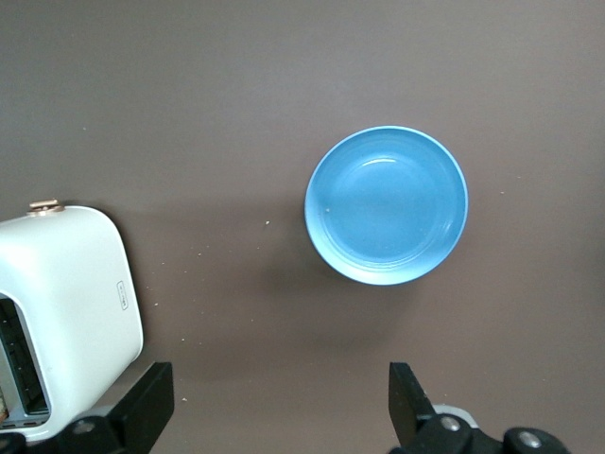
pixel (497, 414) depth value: 0.545 meters.
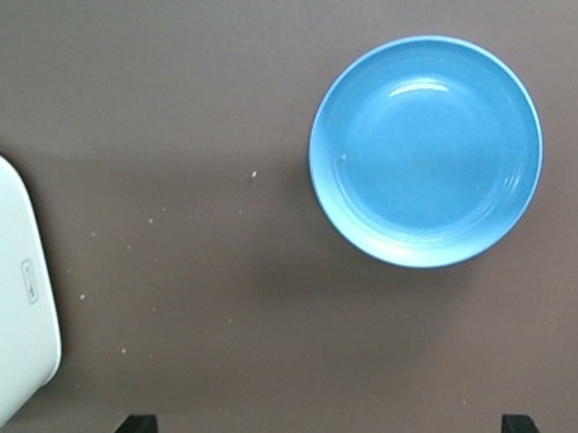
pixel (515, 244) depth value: 0.520 meters.
